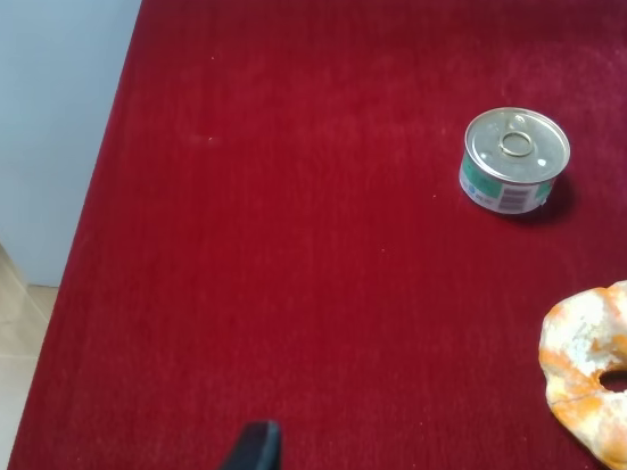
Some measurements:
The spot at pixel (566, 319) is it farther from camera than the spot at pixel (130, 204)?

no

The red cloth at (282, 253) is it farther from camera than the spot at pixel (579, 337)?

yes

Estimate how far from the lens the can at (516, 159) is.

The depth is 43.5 centimeters.

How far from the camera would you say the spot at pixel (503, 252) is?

Roughly 43.3 centimeters.

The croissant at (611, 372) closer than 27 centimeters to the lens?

no

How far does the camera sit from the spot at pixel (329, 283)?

About 41.9 centimeters from the camera.

